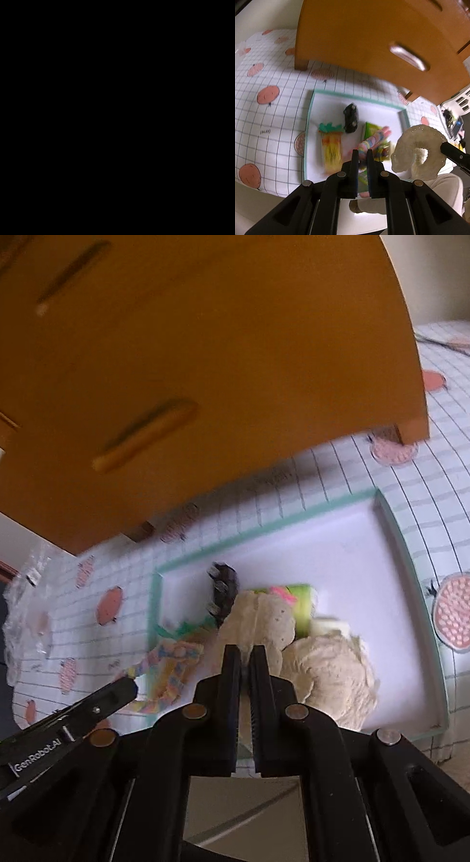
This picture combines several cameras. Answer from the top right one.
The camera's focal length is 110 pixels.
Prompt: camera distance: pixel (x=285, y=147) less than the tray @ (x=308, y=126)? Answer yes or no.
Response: yes

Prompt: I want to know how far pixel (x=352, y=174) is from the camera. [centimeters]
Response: Somewhere near 8.2 centimeters.

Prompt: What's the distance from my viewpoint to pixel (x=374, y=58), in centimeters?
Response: About 19.1 centimeters.

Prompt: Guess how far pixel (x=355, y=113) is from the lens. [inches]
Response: Roughly 10.5 inches.

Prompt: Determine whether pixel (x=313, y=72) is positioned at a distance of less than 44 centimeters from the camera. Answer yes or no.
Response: yes

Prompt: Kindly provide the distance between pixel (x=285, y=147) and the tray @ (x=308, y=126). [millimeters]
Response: Close to 74 millimeters.

